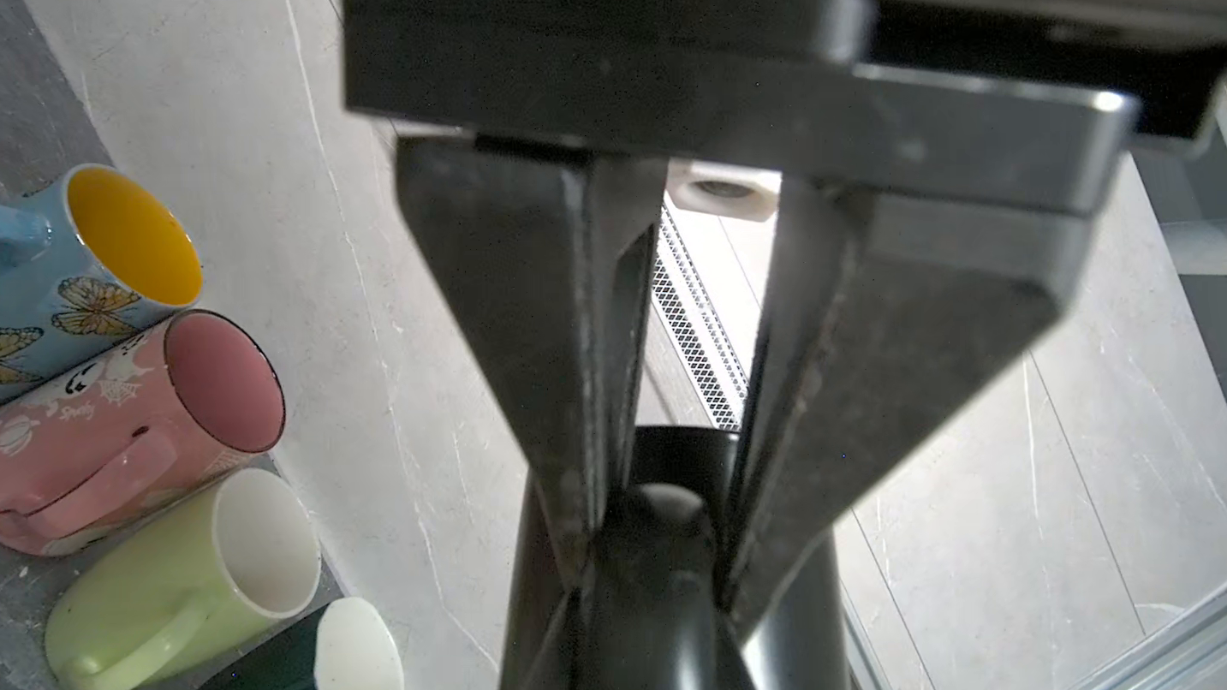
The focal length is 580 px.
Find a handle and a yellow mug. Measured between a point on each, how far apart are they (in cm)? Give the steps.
Handle: at (97, 684), depth ≈ 26.4 cm
Yellow mug: at (217, 569), depth ≈ 28.4 cm
Difference in the image plane ≈ 5.7 cm
Depth difference = 28.4 - 26.4 = 2.0 cm
Distance = √(difference in the image plane² + depth difference²) = √(5.7² + 2.0²) = 6.0 cm
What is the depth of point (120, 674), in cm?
25.4
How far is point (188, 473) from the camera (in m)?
0.304
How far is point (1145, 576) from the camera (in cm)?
69.1
